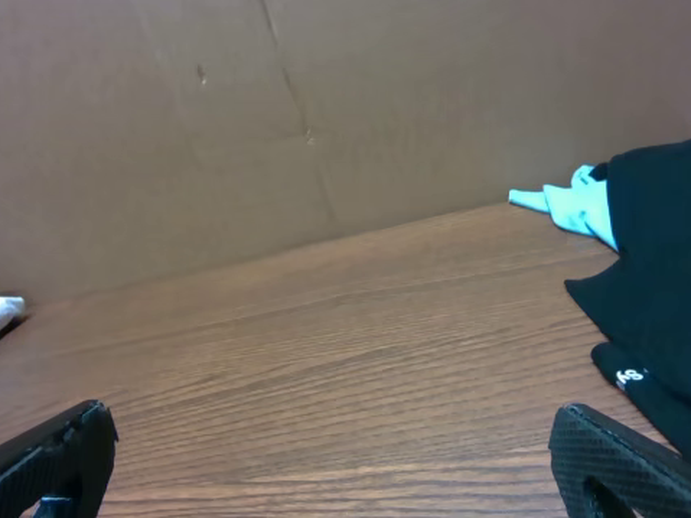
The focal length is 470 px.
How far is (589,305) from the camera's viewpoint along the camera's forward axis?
37.8 centimetres

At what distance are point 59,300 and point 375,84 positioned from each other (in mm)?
589

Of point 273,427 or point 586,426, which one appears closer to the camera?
point 586,426

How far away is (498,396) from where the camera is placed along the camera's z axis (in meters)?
0.33

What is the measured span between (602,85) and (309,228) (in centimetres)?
39.6

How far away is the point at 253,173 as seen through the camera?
2.013 ft

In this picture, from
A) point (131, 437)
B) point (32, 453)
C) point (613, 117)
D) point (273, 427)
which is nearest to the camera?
point (32, 453)

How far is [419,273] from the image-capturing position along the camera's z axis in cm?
50.1

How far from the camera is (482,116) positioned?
567 mm

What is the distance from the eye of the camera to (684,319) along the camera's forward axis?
0.31 m

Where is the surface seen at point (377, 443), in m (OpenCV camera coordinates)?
(0.021, 0.125, 0.319)

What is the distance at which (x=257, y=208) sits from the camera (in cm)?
63.7

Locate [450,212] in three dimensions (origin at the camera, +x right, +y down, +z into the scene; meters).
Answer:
(0.138, -0.061, 0.620)

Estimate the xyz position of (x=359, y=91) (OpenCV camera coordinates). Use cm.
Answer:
(1.7, -20.1, 56.0)

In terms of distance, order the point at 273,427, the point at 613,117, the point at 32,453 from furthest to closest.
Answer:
the point at 613,117
the point at 273,427
the point at 32,453

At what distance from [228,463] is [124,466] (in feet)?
0.31

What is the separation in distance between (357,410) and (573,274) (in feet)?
0.77

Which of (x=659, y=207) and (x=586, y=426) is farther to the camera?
(x=659, y=207)

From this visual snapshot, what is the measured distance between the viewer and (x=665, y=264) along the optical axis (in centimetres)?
36.3

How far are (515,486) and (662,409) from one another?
9.7 cm

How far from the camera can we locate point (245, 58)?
0.55 meters

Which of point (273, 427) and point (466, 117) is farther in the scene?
point (466, 117)

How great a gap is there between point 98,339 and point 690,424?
58.8 cm
